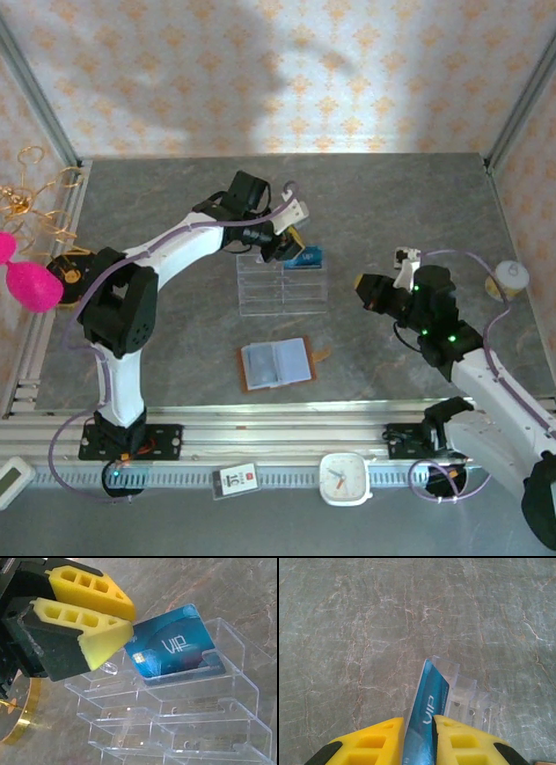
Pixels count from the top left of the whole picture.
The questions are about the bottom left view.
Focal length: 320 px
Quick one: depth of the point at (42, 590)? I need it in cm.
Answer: 23.3cm.
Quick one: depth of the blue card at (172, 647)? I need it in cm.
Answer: 23.3cm.
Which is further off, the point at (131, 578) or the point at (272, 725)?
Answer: The point at (131, 578).
